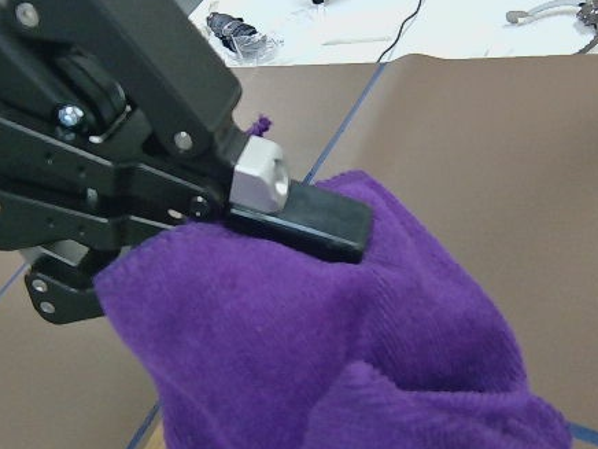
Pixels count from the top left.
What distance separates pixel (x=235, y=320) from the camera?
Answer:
159 millimetres.
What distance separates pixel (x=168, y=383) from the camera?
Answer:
167 millimetres.
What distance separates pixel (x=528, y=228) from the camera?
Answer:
570 millimetres.
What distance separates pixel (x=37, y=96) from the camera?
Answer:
171 millimetres.
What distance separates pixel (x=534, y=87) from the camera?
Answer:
681 millimetres.
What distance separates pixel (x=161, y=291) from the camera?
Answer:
163 millimetres.
